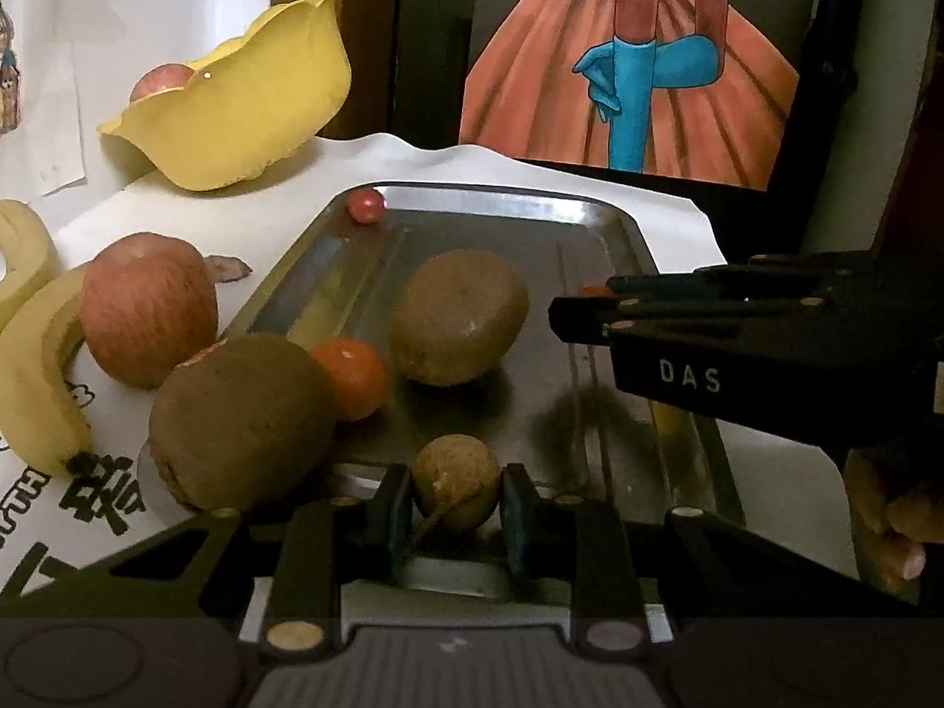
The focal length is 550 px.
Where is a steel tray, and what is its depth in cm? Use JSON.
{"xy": [605, 212], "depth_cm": 36.3}
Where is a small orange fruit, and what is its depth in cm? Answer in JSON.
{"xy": [352, 377], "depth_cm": 19.3}
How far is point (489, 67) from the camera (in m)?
0.707
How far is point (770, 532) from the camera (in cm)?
17.4
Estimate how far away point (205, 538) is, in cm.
8.8
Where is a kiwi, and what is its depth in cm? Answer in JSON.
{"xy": [460, 316], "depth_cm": 20.5}
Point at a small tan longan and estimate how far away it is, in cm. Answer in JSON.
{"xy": [455, 492], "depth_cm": 14.3}
